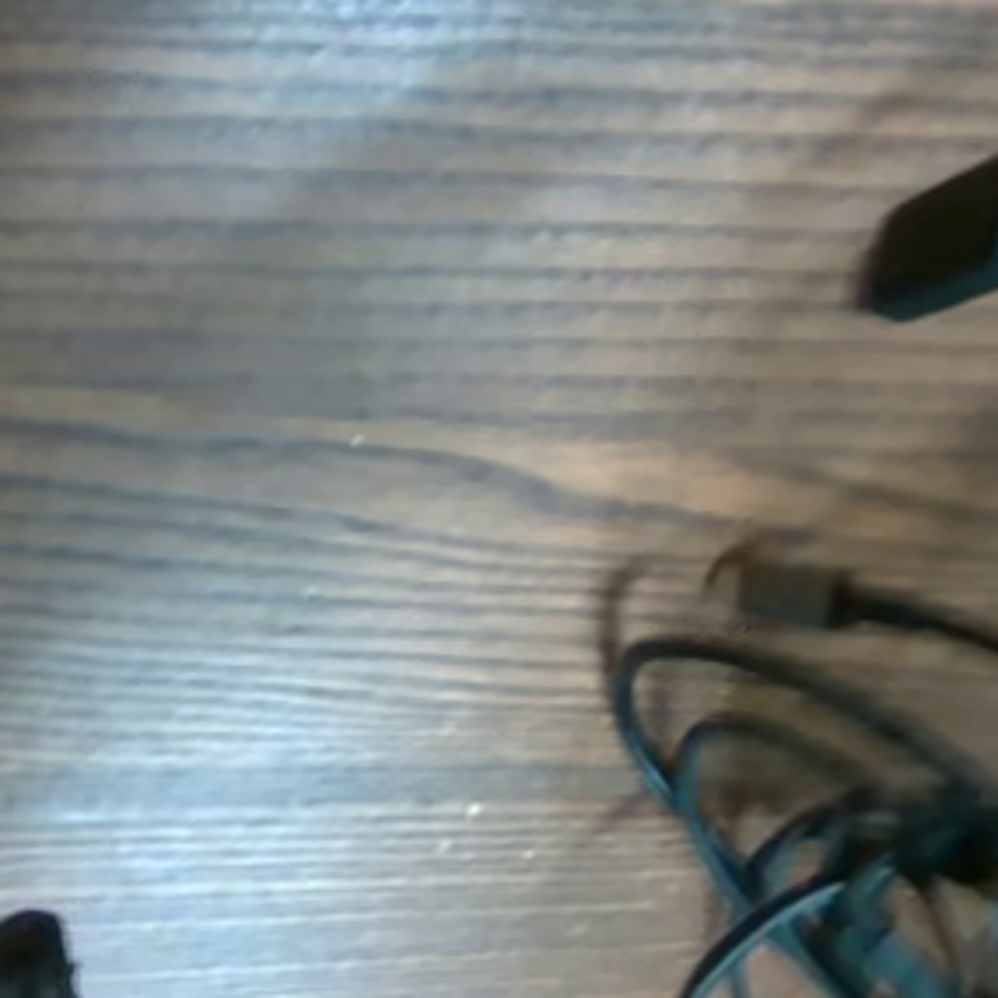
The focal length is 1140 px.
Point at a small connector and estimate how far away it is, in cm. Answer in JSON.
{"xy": [957, 250], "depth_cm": 21.4}
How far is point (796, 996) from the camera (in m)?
0.30
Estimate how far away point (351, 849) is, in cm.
23.8
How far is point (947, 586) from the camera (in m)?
0.25
